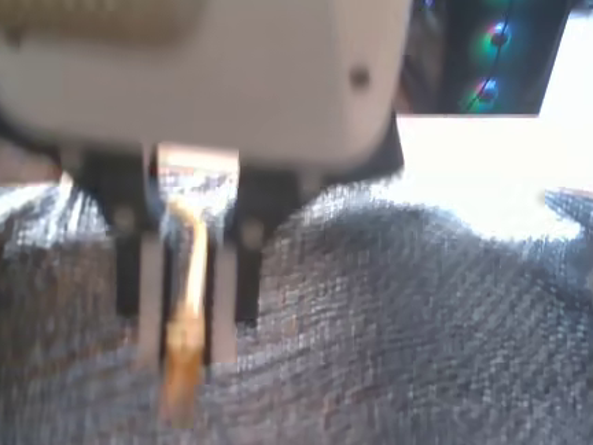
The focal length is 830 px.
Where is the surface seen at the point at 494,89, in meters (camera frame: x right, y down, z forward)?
(0.403, -0.269, 1.705)

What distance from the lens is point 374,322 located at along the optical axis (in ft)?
1.541

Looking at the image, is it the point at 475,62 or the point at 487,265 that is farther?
the point at 475,62

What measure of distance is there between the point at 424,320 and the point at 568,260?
104 millimetres

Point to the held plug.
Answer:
(180, 342)

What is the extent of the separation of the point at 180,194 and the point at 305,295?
11.8 cm

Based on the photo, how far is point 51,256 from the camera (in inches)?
19.82

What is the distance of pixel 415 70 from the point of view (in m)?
1.844

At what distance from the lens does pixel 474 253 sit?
503 millimetres

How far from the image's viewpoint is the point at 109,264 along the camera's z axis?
499 millimetres

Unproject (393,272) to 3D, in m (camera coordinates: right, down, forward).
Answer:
(0.057, 0.030, 0.493)

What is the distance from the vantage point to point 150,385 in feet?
1.469

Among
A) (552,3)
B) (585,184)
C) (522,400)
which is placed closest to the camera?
(522,400)

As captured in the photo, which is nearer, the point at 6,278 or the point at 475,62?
the point at 6,278

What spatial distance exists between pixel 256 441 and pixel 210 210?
165mm

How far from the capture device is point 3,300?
486 mm

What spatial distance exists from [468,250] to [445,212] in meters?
0.035

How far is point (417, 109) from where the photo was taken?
1852 mm
